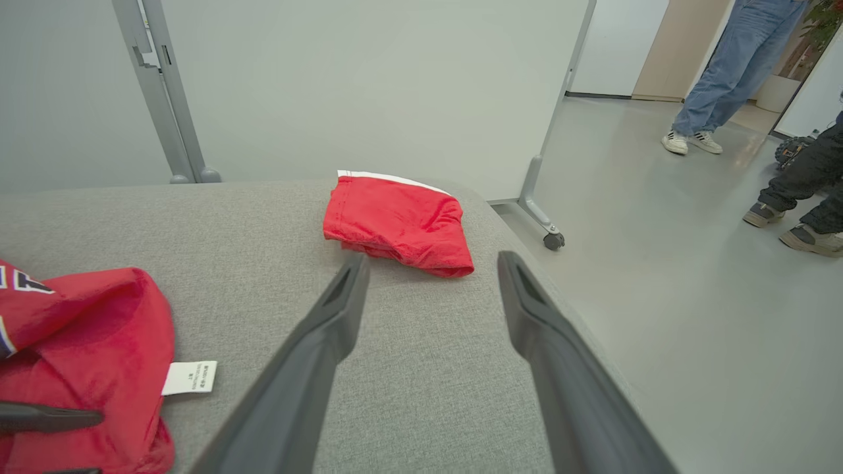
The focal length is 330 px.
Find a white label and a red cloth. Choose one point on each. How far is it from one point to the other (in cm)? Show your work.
White label: pixel (191, 374), depth ≈ 22.4 cm
Red cloth: pixel (393, 218), depth ≈ 35.4 cm
Offset across the image ≈ 17.6 cm
Depth offset = 35.4 − 22.4 = 13.0 cm
Straight-line distance = √(offset across the image² + depth offset²) = √(17.6² + 13.0²) = 21.9 cm
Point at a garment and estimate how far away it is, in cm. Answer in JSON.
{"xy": [735, 51], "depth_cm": 186.3}
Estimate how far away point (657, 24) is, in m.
3.161
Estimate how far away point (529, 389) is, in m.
0.257
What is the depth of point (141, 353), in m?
0.222
